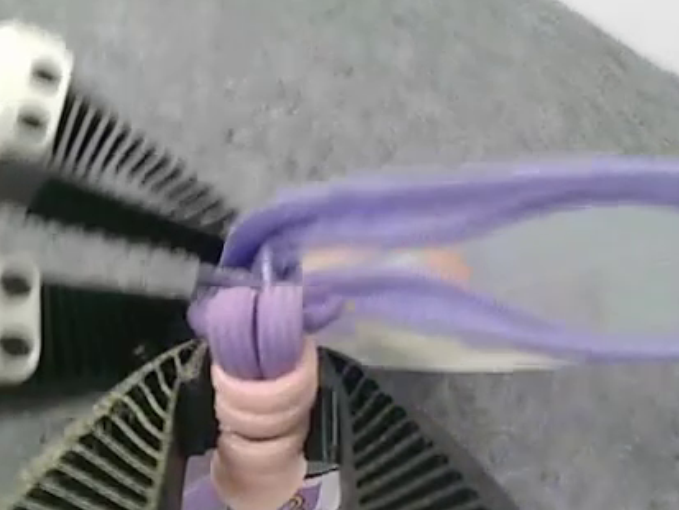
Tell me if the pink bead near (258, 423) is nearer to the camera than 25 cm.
Yes

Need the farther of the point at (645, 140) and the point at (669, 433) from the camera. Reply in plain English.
Between the point at (669, 433) and the point at (645, 140), the one that lies farther from the camera is the point at (645, 140).

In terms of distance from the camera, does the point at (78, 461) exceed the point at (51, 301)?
No

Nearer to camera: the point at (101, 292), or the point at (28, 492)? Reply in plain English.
Of the point at (101, 292) and the point at (28, 492), the shallower in depth is the point at (28, 492).

